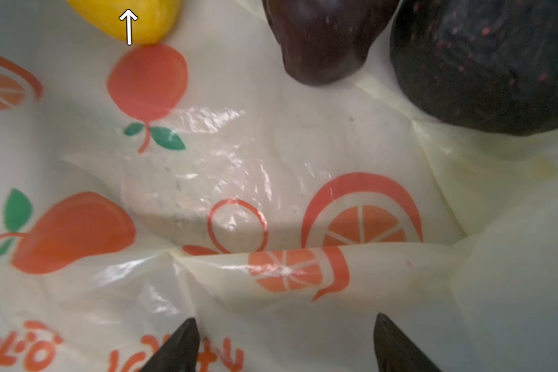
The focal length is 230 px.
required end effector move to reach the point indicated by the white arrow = Left by 0.07 m / up by 0.11 m / forward by 0.07 m.
